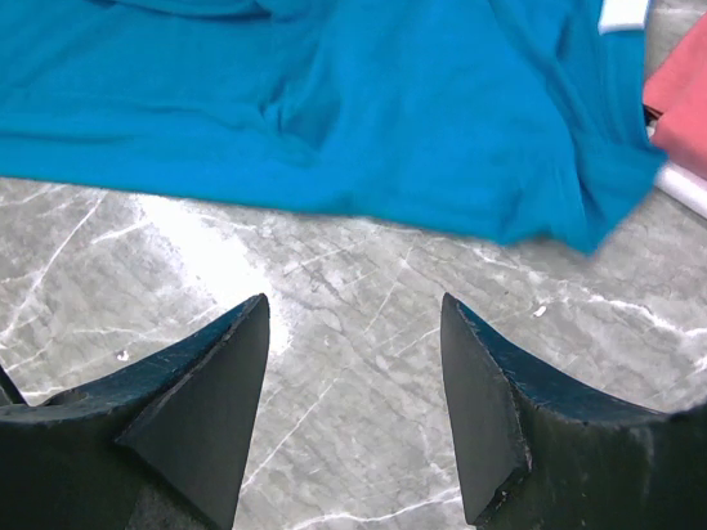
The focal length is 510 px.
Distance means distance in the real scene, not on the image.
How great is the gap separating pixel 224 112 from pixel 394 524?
277mm

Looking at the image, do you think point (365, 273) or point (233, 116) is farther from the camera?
point (233, 116)

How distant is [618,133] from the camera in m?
0.264

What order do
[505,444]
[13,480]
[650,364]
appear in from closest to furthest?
[13,480], [505,444], [650,364]

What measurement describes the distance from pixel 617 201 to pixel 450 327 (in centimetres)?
19.1

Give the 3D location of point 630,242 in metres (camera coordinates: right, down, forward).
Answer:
(0.157, -0.013, 0.281)

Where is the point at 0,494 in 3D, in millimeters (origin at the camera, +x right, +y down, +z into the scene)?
(-34, 22, 50)

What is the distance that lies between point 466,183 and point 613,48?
109mm

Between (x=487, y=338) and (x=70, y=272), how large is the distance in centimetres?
33.2

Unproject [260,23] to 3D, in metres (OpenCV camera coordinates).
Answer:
(-0.064, -0.166, 0.344)

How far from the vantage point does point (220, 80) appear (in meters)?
0.344

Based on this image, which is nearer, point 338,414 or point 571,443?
point 571,443

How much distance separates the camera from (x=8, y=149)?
0.374 metres

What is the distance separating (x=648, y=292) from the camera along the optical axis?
0.276m

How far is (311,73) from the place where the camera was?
0.331 m

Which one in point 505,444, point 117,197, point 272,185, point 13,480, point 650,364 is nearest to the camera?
point 13,480

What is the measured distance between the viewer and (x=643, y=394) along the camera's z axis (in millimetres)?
270

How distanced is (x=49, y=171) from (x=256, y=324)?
0.310 meters

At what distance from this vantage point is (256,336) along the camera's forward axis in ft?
0.447

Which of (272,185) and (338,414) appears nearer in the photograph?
(338,414)

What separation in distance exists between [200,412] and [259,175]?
252 mm

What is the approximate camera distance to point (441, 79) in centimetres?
30.9

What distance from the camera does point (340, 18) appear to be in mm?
330
